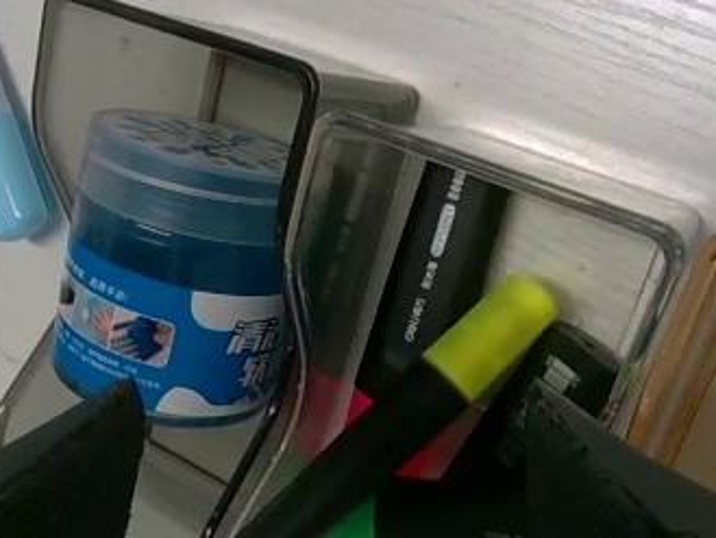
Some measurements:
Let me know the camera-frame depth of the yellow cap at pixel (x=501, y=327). It's about 209 mm away.
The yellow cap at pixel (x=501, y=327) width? Approximately 16 mm.
